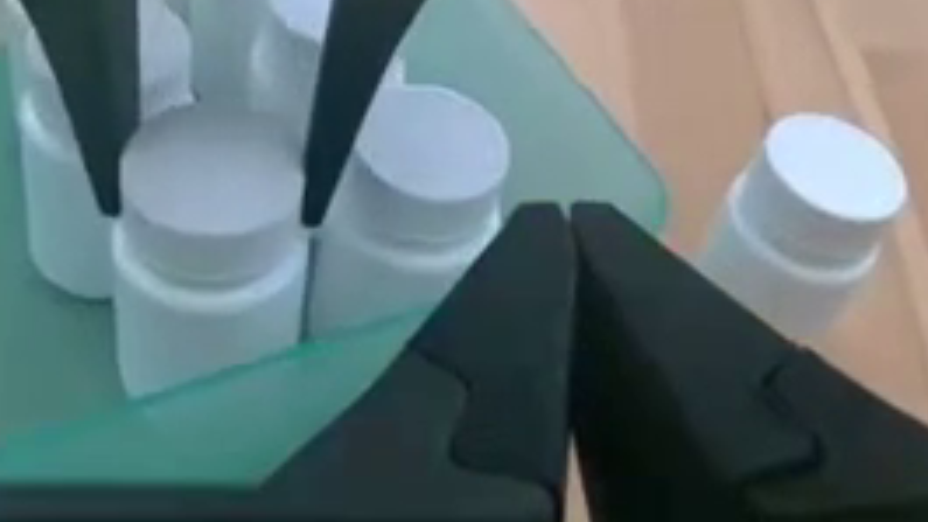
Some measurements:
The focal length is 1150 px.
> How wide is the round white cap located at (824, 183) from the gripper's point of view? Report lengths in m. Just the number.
0.032
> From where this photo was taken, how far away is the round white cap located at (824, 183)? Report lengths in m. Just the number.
0.274
